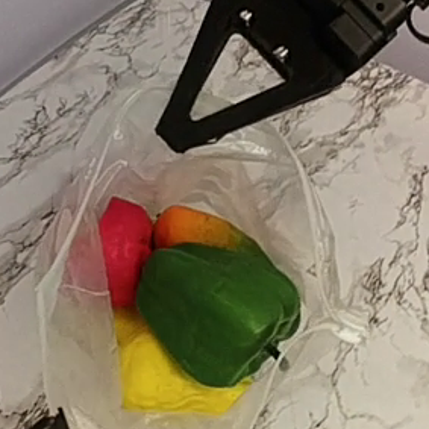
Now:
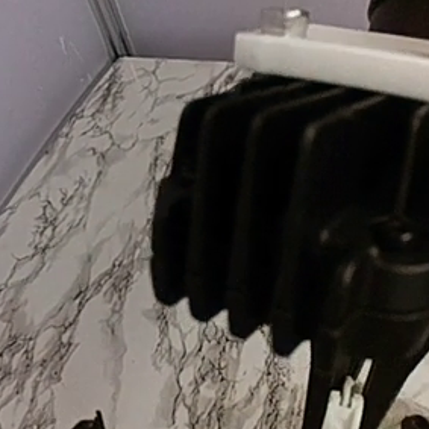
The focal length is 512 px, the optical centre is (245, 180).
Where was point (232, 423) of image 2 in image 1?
hidden
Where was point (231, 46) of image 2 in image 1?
hidden
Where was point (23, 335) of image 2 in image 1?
out of view
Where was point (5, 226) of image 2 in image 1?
out of view
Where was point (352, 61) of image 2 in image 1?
moved
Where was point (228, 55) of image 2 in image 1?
hidden
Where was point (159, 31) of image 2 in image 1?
out of view
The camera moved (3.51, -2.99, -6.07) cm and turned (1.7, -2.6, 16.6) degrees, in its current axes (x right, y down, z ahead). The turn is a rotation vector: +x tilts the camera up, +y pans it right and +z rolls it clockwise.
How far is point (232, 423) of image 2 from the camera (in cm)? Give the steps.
Same point in image 1: hidden, so can't triangulate
Estimated depth ≈ 42.5 cm
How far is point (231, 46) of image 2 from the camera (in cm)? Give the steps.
Same point in image 1: hidden, so can't triangulate
Estimated depth ≈ 82.0 cm
